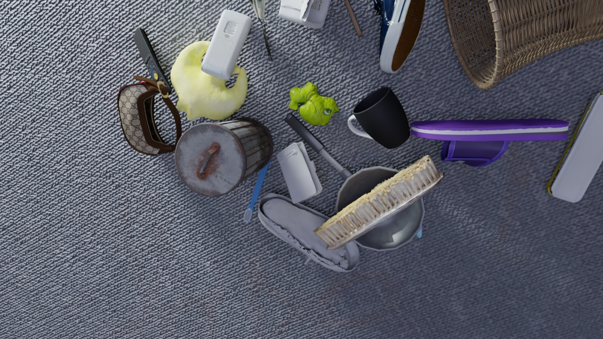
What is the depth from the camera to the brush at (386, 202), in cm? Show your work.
Opposite edges: (322, 240), (436, 168)
True span across the line of sight ≈ 25.6 cm
Apparent span = √((436 − 322)² + (240 − 168)²) = 135 px
Focal length ≈ 430 px
Distance from the camera = focal length × true span ÷ apparent span = 430 × 25.6 ÷ 135 = 81.5 cm
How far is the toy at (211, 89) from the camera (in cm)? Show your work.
Opposite edges: (210, 41), (210, 119)
True span across the line of sight ≈ 15.9 cm
Apparent span = 119 − 41 = 78 px
Distance from the camera = focal length × true span ÷ apparent span = 430 × 15.9 ÷ 78 = 87.7 cm
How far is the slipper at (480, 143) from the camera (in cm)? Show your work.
Opposite edges: (411, 134), (567, 132)
True span across the line of sight ≈ 28.8 cm
Apparent span = √((567 − 411)² + (134 − 132)²) = 156 px
Distance from the camera = focal length × true span ÷ apparent span = 430 × 28.8 ÷ 156 = 79.4 cm
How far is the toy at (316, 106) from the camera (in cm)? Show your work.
Opposite edges: (291, 88), (330, 119)
True span across the line of sight ≈ 9.9 cm
Apparent span = √((330 − 291)² + (119 − 88)²) = 50 px
Distance from the camera = focal length × true span ÷ apparent span = 430 × 9.9 ÷ 50 = 85.1 cm
